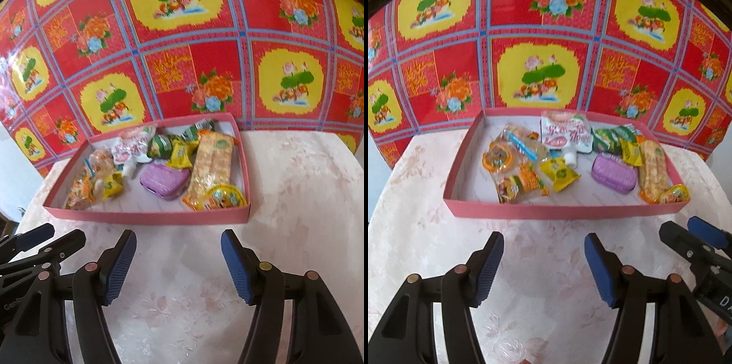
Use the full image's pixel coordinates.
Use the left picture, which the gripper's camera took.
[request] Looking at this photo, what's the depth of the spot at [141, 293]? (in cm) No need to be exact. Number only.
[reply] 13
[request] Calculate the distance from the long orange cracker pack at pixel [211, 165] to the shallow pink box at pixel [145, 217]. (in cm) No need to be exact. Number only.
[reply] 8
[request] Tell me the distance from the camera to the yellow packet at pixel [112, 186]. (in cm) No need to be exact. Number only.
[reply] 21
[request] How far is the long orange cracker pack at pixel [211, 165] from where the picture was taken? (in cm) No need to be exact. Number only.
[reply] 18
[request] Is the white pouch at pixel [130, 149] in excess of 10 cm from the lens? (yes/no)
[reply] Yes
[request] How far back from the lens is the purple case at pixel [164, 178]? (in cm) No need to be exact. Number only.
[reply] 20
